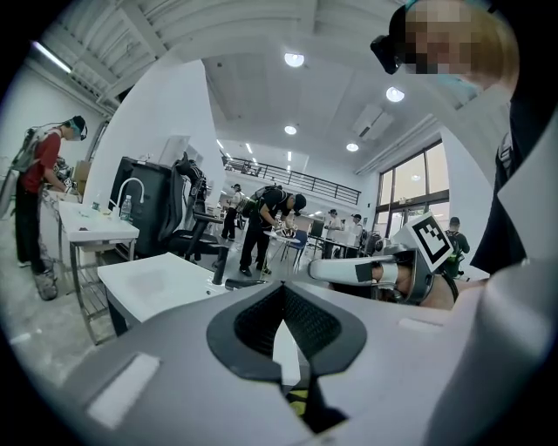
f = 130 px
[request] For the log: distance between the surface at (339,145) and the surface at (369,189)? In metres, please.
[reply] 2.467 metres.
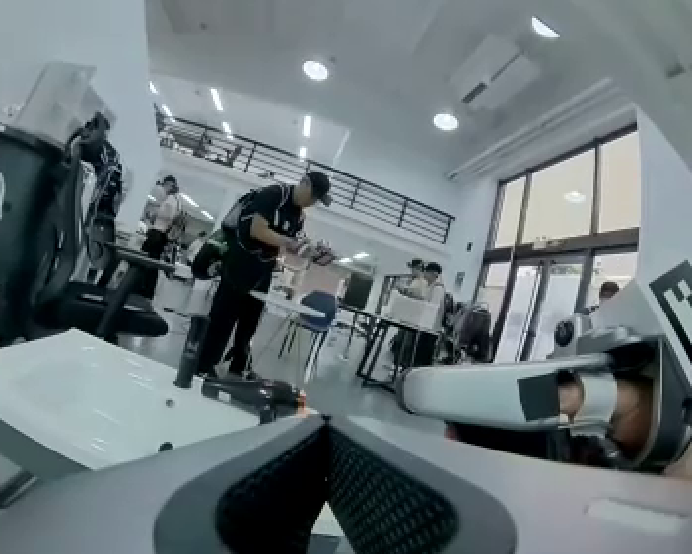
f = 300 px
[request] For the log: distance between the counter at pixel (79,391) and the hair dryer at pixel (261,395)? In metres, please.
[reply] 0.389 metres.
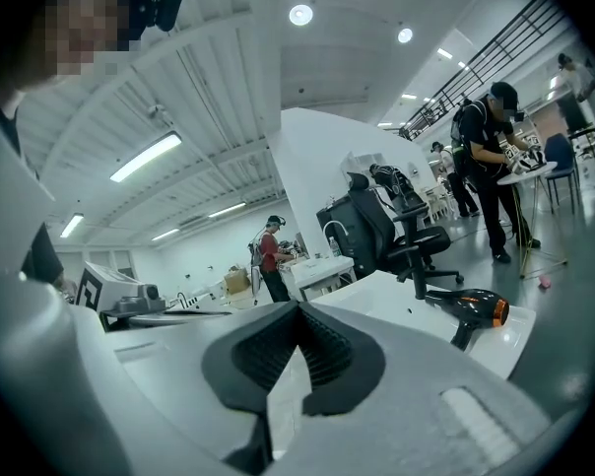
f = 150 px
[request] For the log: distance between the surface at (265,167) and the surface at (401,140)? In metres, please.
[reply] 3.504 metres.
